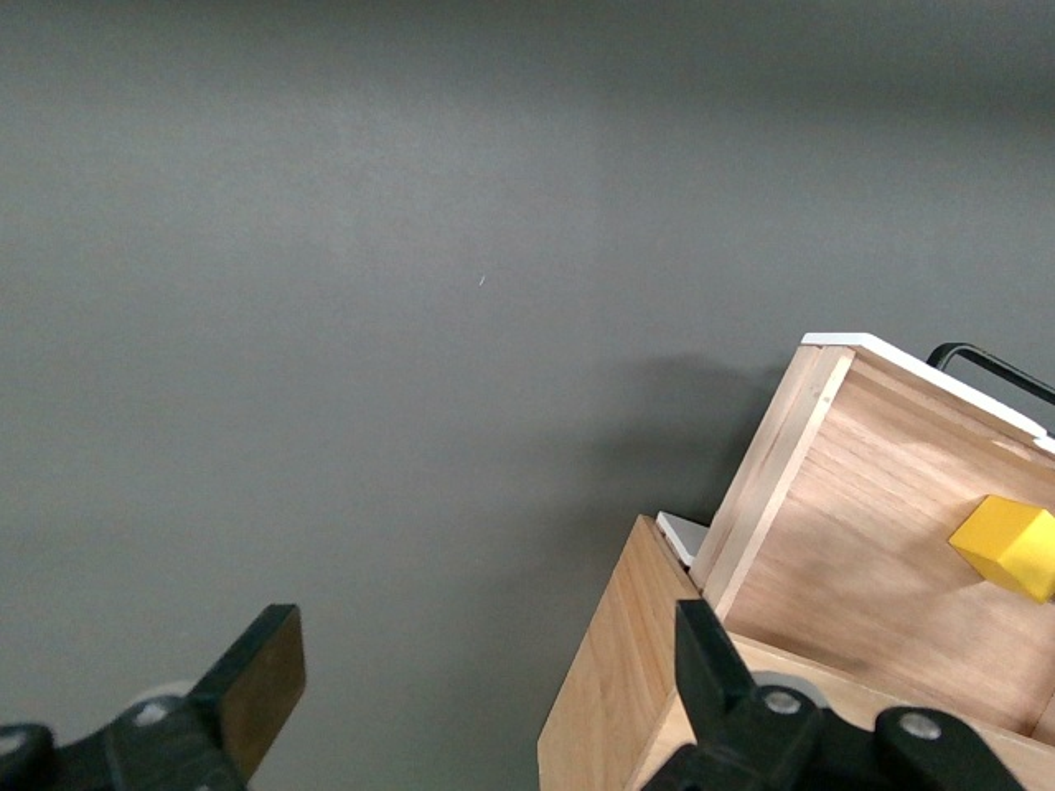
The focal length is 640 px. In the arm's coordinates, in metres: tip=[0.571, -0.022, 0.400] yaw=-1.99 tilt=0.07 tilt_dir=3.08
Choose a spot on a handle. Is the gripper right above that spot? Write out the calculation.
Handle: at (943, 355)
Spot straight below the gripper: (510, 403)
Offset right in the picture ≈ 0.299 m
Offset up in the picture ≈ 0.048 m
Picture right, in the arm's axes = (cos(yaw), sin(yaw)) = (cos(-1.99), sin(-1.99)) = (-0.407, -0.913)
Picture up, in the arm's axes = (-sin(yaw), cos(yaw)) = (0.913, -0.407)
Move = offset right × picture right + offset up × picture up = 0.299 × (-0.407, -0.913) + 0.048 × (0.913, -0.407) = (-0.078, -0.293) m
Target = tip + move = (0.571, -0.022) + (-0.078, -0.293) = (0.493, -0.315) m
Distance to move = √((-0.078)² + (-0.293)²) = 0.303 m
Lined up (within 0.02 m)? 0.303 ≥ 0.02, so no
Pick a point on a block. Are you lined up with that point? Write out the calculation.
Block: at (1006, 539)
Spot straight below the gripper: (510, 403)
Offset right in the picture ≈ 0.344 m
Offset up in the picture ≈ -0.080 m
Picture right, in the arm's axes = (cos(yaw), sin(yaw)) = (cos(-1.99), sin(-1.99)) = (-0.407, -0.913)
Picture up, in the arm's axes = (-sin(yaw), cos(yaw)) = (0.913, -0.407)
Move = offset right × picture right + offset up × picture up = 0.344 × (-0.407, -0.913) + (-0.080) × (0.913, -0.407) = (-0.213, -0.282) m
Target = tip + move = (0.571, -0.022) + (-0.213, -0.282) = (0.358, -0.304) m
Distance to move = √((-0.213)² + (-0.282)²) = 0.353 m
Lined up (within 0.02 m)? 0.353 ≥ 0.02, so no
